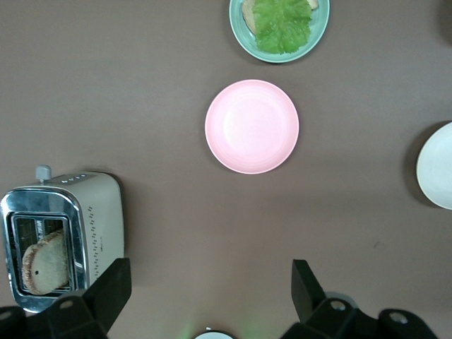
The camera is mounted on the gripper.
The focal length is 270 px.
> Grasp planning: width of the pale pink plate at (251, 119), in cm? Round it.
20 cm.
